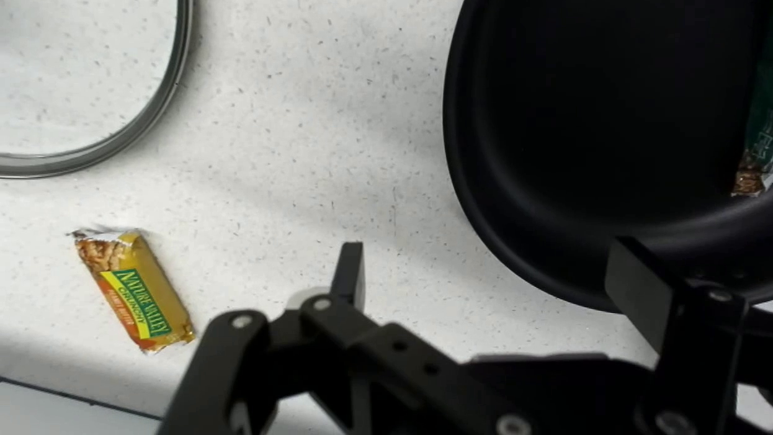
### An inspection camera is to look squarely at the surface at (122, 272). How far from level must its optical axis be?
82°

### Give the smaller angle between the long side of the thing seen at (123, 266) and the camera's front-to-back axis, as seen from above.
9°

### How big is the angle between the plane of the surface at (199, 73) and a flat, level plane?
0°

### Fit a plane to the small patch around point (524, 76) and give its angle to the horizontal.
5°

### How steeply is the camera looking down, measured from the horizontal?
54°

